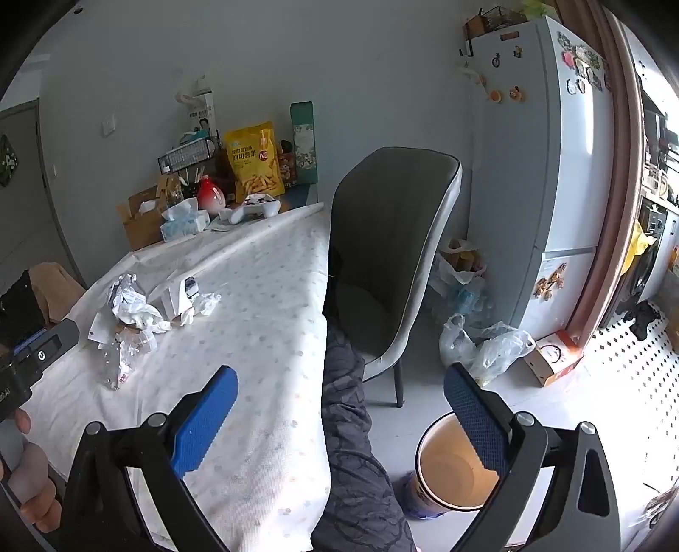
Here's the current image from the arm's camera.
Question: Depth check: which is nearer the camera, point column 294, row 457 or point column 476, row 188?
Answer: point column 294, row 457

Question: the camera and point column 465, row 364 less than 40 cm apart? Yes or no?
Answer: no

Question: need distance point column 294, row 457 to point column 476, row 188
I need it in cm.
Answer: 123.5 cm

Question: Depth reading at point column 195, row 127 (cm)?
Answer: 80.8 cm

Question: Give me the depth of point column 494, row 120. I need it in cm.
Answer: 72.1 cm

Question: Next, the distance between point column 195, row 127 and point column 347, row 266. I need it in cm.
Answer: 87.5 cm

Question: From where this photo was taken, how far away is point column 201, row 170 (cm)?
Answer: 86.0 cm

